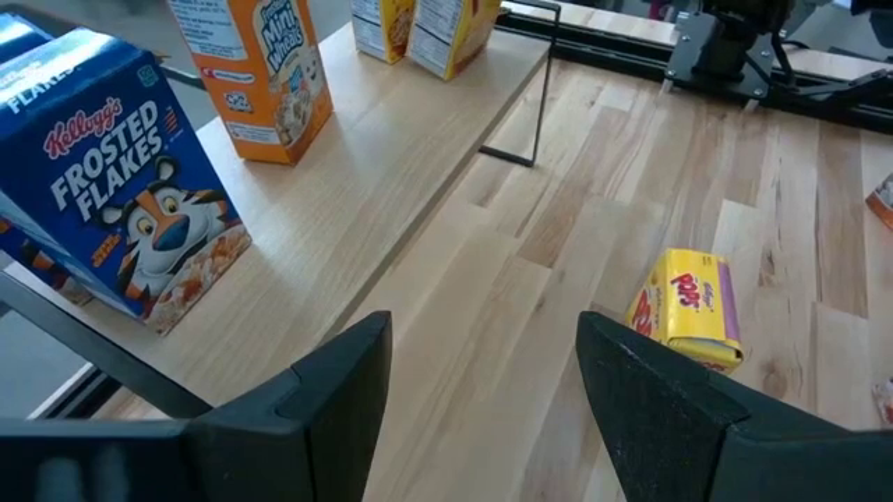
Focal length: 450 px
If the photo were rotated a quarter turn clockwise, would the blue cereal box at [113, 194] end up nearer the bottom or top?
Top
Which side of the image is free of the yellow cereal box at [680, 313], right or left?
Left
